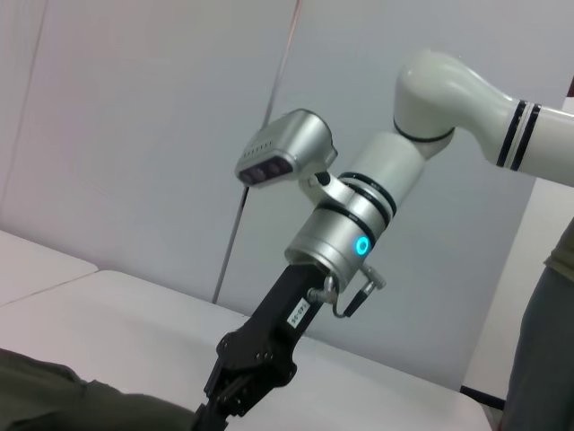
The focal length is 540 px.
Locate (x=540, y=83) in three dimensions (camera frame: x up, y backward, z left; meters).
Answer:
(0.179, -0.732, -0.344)

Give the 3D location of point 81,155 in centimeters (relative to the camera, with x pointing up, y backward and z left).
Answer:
(9.7, -85.2, 30.9)

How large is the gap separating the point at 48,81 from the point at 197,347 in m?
0.484

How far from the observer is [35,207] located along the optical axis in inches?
34.51

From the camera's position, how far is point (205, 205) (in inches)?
32.53

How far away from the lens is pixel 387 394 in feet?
2.257

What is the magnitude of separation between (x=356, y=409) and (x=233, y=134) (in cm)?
41.7

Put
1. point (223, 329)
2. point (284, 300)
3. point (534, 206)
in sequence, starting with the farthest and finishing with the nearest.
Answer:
point (534, 206) > point (223, 329) > point (284, 300)

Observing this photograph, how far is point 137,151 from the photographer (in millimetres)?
835

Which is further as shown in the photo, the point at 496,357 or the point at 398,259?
the point at 496,357

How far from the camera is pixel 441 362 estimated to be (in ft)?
2.621

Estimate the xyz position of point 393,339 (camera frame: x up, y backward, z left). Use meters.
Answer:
(-0.178, -0.804, -0.165)

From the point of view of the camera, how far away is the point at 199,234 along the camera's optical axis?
83.3cm

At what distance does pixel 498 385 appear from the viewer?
2.073 metres

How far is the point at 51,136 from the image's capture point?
33.77 inches

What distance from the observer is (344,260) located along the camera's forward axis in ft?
1.433

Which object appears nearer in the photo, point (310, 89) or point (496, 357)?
point (310, 89)

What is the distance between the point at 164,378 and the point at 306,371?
19.5 cm

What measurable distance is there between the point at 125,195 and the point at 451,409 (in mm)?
555

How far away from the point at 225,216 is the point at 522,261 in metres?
1.538

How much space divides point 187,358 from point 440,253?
385 mm

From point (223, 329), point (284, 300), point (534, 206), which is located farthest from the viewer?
point (534, 206)

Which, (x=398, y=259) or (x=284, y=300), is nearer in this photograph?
(x=284, y=300)
